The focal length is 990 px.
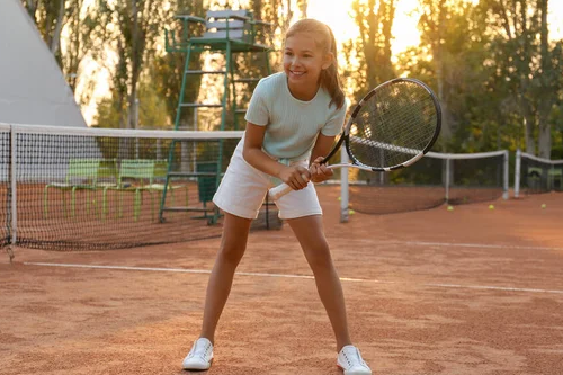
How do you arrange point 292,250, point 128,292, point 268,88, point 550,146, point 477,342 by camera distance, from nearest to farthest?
1. point 268,88
2. point 477,342
3. point 128,292
4. point 292,250
5. point 550,146

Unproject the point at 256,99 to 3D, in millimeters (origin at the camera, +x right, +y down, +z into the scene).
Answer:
(-94, -325, 3646)

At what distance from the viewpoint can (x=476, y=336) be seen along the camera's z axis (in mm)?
4625

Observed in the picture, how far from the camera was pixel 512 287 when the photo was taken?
6.35 metres

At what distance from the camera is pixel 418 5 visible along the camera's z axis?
1116 inches

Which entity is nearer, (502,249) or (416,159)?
(416,159)

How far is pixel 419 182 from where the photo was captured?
93.8 ft

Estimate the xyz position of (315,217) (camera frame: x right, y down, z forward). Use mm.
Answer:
(132, 117, 3779)

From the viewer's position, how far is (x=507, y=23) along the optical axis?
90.5 ft

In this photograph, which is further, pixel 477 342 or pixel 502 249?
pixel 502 249

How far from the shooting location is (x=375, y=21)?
89.1 feet

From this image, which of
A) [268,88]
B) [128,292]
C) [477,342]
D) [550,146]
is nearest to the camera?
[268,88]

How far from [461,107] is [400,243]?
76.8 feet

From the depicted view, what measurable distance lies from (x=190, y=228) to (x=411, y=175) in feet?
59.9

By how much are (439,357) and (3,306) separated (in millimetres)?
2446

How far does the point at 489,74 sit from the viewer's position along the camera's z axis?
29.4m

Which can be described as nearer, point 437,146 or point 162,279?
point 162,279

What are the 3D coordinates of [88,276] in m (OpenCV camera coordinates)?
(-1.29, 0.60, 6.64)

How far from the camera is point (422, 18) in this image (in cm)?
2868

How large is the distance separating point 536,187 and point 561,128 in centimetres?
583

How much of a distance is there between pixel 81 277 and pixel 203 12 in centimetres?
2413

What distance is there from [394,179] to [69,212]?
17542 mm

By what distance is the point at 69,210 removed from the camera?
13648mm
